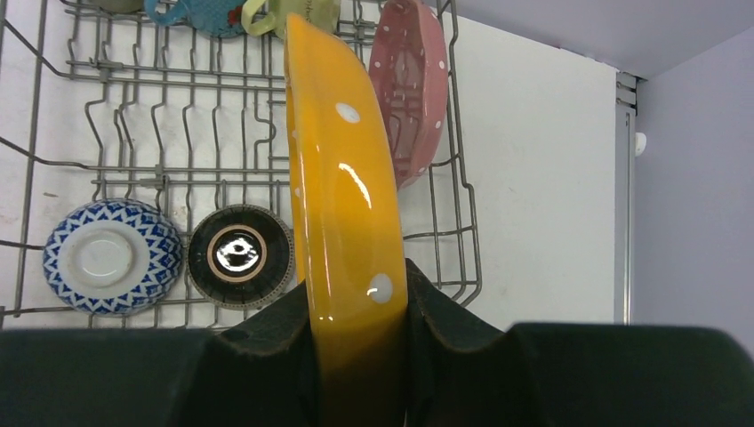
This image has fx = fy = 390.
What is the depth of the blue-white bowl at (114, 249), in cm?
35.6
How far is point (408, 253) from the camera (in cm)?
47.8
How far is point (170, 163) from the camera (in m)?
0.42
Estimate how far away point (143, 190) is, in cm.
41.1
